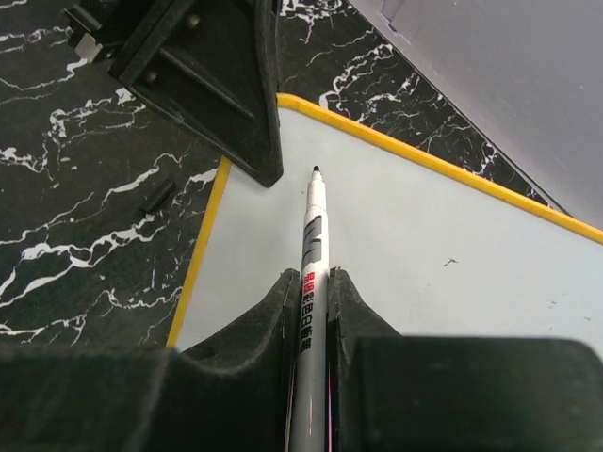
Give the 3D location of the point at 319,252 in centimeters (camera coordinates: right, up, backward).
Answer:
(0.7, -1.0, -14.8)

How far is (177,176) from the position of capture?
426 millimetres

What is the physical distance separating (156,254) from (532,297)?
0.316 metres

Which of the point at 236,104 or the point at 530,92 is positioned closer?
the point at 236,104

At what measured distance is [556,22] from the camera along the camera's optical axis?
0.456m

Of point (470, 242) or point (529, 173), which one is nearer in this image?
point (470, 242)

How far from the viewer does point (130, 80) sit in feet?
0.560

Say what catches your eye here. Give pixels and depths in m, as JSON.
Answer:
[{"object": "grey marker", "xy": [315, 235], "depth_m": 0.155}]

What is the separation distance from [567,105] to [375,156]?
0.447 metres

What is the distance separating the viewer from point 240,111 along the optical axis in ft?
0.609

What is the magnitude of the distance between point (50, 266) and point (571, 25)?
59.8 cm

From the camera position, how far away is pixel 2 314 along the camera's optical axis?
0.343 meters

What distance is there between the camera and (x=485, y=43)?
0.527 meters

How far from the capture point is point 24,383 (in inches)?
1.37

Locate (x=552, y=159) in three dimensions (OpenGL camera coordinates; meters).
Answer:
(0.361, 0.095, -0.556)

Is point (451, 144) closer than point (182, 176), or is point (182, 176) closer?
point (182, 176)

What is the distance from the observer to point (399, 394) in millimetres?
31

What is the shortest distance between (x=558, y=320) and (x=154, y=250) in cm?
33.4
